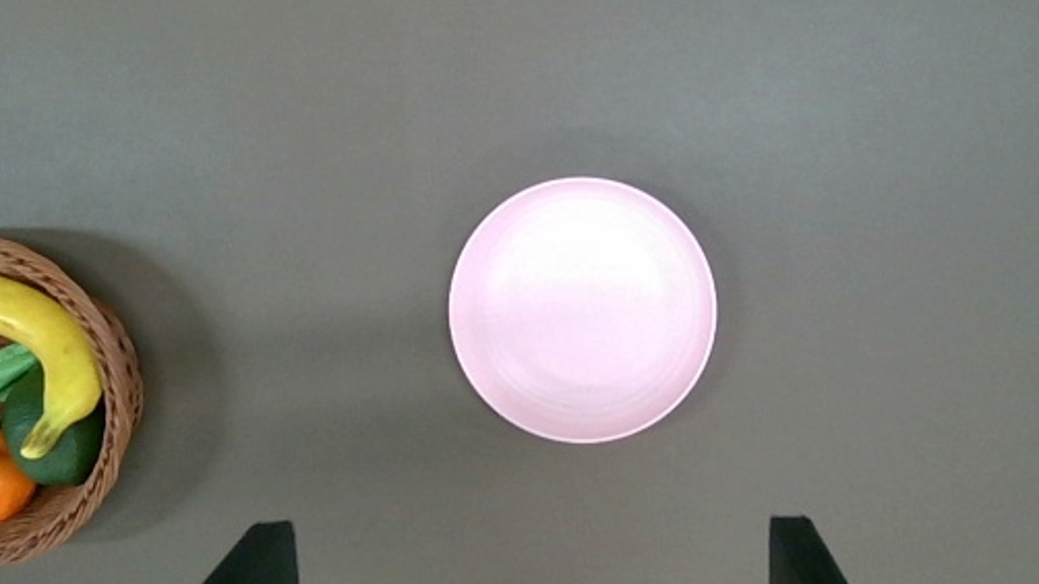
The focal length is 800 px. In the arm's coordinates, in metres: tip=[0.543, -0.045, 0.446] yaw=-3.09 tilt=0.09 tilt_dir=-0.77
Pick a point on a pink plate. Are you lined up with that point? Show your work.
Pink plate: at (584, 288)
Spot straight below the gripper: (601, 288)
Gap right in the image ≈ -0.013 m
Gap up in the image ≈ 0.000 m
Image right, in the arm's axes = (cos(yaw), sin(yaw)) = (cos(-3.09), sin(-3.09)) = (-0.999, -0.052)
Image up, in the arm's axes = (-sin(yaw), cos(yaw)) = (0.052, -0.999)
Move = gap right · image right + gap up · image up = -0.013 · (-0.999, -0.052) + 0.000 · (0.052, -0.999) = (0.013, 0.001) m
Target = tip + move = (0.543, -0.045) + (0.013, 0.001) = (0.556, -0.044) m
Distance to move = √(0.013² + 0.001²) = 0.013 m
Lined up (within 0.02 m)? 0.013 < 0.02, so yes
